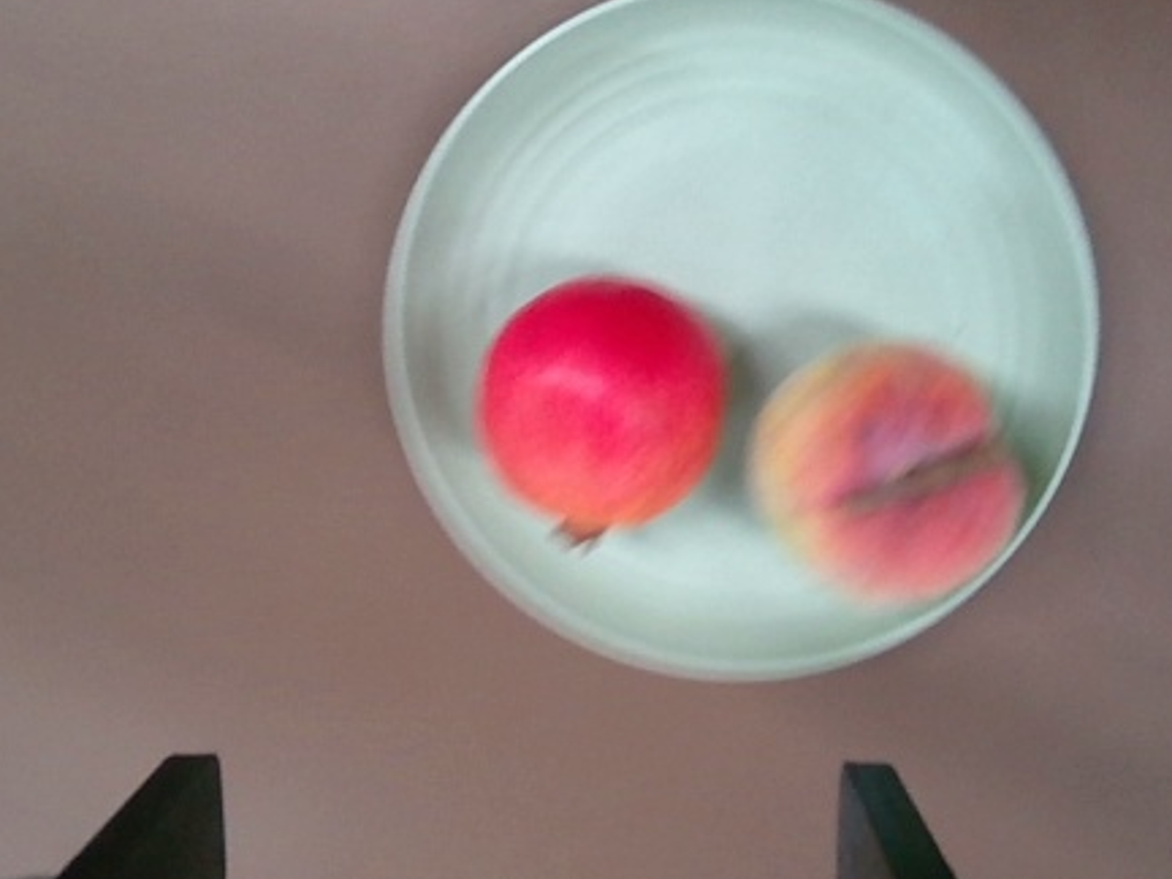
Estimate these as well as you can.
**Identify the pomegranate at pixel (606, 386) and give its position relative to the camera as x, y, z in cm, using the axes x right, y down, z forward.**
[-0.1, -0.5, 29.7]

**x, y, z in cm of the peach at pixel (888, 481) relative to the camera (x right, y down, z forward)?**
[7.7, 2.2, 28.9]

